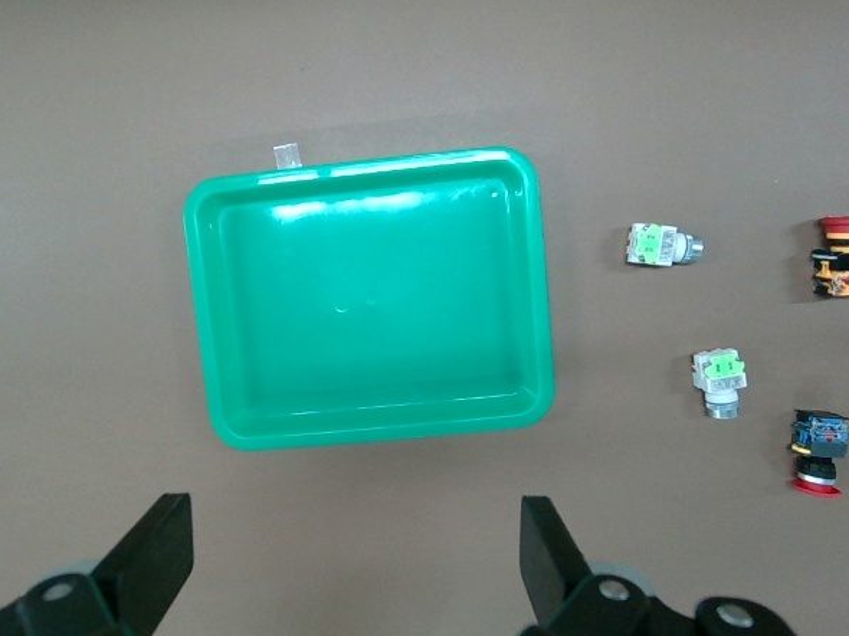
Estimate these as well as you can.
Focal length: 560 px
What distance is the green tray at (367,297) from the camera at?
The distance between the camera and the green tray at (367,297) comes out to 21.9in.
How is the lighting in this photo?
The lighting is fairly even, with bright reflections on the shiny plastic.
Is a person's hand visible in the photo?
No, no hand is visible
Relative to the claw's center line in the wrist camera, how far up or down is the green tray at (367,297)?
The up/down move of the end effector in its own frame that lines it up with the green tray at (367,297) is 1.1in up.
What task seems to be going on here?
Probably picking up small parts and placing them in a container
